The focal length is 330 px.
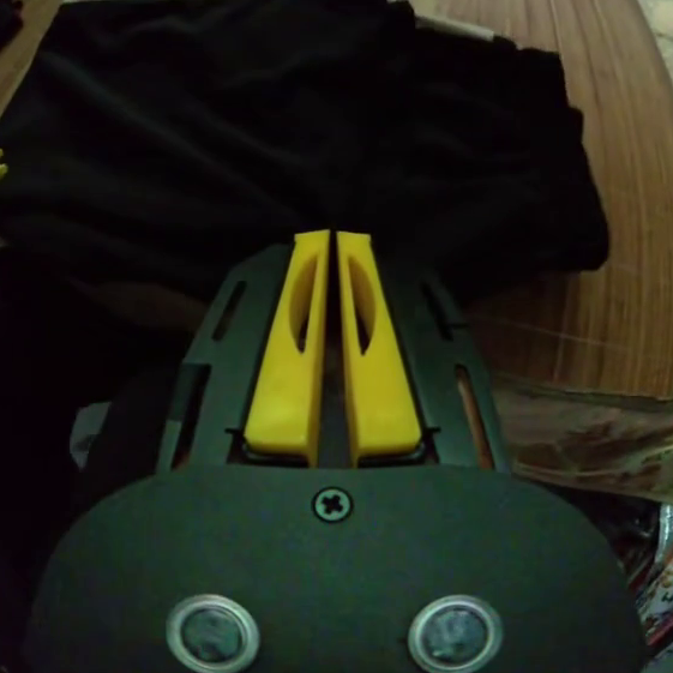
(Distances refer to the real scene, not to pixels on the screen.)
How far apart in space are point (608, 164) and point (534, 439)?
0.252 meters

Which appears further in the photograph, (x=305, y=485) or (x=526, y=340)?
(x=526, y=340)

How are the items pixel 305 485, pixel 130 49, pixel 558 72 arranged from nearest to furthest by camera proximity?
1. pixel 305 485
2. pixel 558 72
3. pixel 130 49

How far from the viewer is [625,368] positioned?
20.3cm

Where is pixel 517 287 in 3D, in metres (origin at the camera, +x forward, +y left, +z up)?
(0.211, -0.125, 0.029)

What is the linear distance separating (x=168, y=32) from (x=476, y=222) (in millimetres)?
292

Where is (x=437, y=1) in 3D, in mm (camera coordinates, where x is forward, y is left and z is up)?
(215, -108, 329)

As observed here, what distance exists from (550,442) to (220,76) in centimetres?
41.1

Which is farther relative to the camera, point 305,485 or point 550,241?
point 550,241

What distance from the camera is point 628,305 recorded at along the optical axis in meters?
0.205

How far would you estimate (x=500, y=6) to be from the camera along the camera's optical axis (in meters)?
0.214

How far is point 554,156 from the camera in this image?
0.162 m

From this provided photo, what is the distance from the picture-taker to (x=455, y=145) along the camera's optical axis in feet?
0.576

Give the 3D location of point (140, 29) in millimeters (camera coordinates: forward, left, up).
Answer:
(183, 184, 263)

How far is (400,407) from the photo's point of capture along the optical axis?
0.071 m

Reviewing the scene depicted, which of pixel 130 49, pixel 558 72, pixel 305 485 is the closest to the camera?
pixel 305 485

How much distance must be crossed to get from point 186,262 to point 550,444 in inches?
13.22

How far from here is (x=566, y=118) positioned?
0.532ft

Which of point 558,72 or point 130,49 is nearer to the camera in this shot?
point 558,72

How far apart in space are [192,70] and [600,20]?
48.8 centimetres

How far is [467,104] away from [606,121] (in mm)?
179

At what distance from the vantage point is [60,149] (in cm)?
18.0

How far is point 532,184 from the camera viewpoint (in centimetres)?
16.2
